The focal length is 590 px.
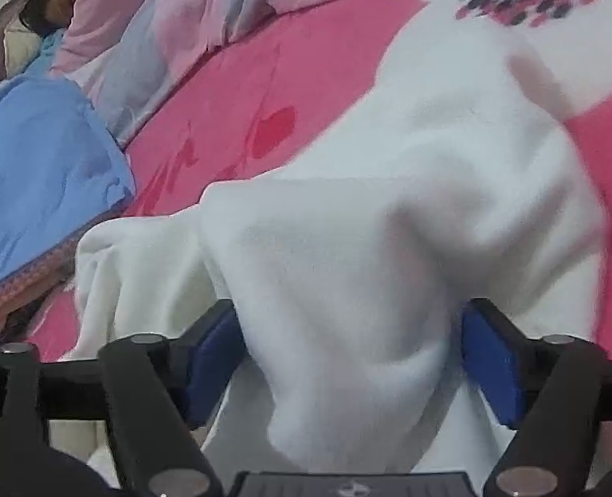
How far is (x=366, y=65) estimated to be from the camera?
0.360 meters

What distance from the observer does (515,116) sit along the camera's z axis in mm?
156

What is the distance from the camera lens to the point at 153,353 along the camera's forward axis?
10.2cm

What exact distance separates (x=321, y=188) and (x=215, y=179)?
316 millimetres

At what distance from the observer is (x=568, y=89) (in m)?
0.211

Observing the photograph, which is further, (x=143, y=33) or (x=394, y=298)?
(x=143, y=33)

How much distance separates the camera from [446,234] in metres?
0.138

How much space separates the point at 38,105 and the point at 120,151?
0.138 m

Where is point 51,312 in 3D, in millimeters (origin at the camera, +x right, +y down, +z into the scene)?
(-269, 73, 589)

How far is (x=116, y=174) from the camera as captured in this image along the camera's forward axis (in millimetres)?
637

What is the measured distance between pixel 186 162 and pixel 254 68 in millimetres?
103

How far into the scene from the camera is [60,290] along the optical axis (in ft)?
1.982

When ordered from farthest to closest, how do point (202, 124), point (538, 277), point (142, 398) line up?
1. point (202, 124)
2. point (538, 277)
3. point (142, 398)

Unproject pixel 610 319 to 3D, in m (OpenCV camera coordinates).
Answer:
(0.083, 0.022, 0.149)

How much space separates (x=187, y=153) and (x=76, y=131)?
0.221 metres

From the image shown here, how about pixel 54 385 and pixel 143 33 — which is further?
pixel 143 33

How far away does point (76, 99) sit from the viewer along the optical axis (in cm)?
72.1

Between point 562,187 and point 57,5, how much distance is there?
1211mm

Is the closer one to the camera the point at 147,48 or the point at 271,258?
the point at 271,258

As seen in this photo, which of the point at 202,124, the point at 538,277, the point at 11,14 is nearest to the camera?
the point at 538,277

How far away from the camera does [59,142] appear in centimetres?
65.2

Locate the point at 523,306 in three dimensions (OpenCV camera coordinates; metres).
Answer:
(0.056, 0.016, 0.147)

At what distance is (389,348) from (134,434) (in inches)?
2.79
